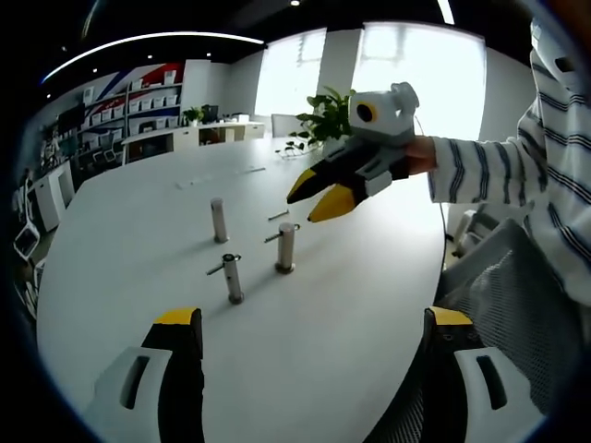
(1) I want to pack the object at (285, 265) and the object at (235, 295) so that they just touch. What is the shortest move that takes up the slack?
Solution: approximately 2.4 inches
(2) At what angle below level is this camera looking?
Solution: approximately 31°
